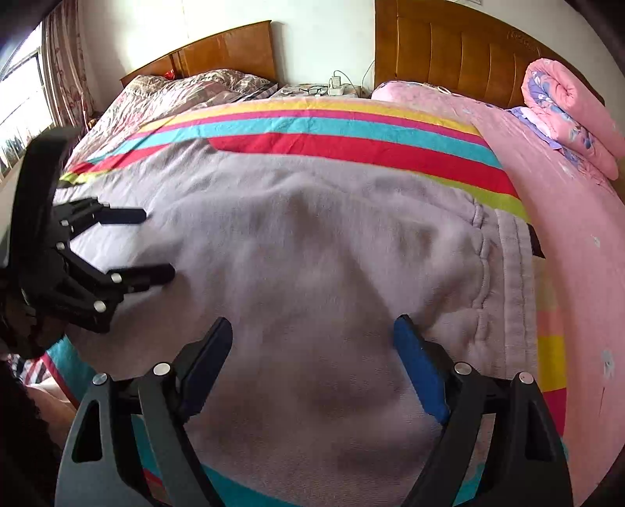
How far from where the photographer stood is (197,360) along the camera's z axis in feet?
0.243

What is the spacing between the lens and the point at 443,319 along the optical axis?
0.109 meters

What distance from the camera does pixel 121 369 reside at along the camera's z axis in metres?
0.115

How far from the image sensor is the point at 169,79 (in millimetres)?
1197

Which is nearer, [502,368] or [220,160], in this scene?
[502,368]

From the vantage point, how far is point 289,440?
89 millimetres

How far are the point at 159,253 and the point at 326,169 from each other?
16.1cm

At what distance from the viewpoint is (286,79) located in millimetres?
1260

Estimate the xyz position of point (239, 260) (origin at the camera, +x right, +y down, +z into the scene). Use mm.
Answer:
(-49, 1, 155)

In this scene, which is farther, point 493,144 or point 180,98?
point 180,98

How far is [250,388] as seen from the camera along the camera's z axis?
10.8cm

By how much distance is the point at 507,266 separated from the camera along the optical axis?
12.2cm

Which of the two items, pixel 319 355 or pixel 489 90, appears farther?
pixel 489 90

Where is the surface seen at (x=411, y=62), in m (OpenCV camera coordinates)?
(0.510, -1.027, 0.871)

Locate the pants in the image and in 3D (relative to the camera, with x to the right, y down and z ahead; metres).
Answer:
(313, 254), at (-0.001, -0.003, 0.148)

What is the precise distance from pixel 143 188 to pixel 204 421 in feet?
0.928

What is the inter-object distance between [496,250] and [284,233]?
145 millimetres

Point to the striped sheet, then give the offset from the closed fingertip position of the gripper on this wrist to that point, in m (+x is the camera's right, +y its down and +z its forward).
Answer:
[313, 129], offset (-0.002, -0.218, 0.176)
